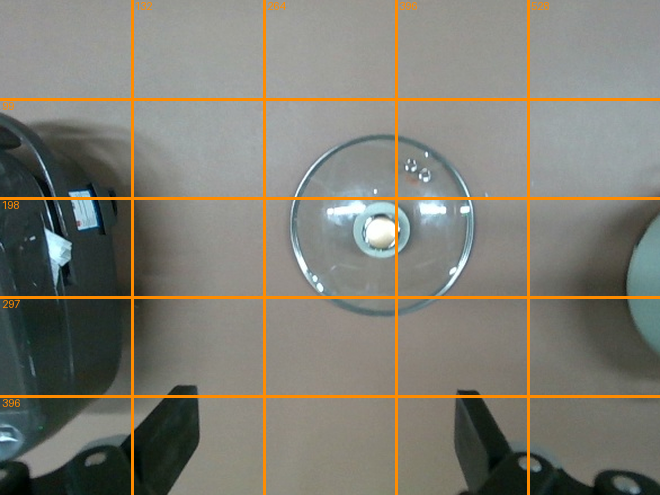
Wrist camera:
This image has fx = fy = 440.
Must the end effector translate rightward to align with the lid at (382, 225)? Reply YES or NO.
YES
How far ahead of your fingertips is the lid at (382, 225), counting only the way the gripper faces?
37cm in the pointing direction.
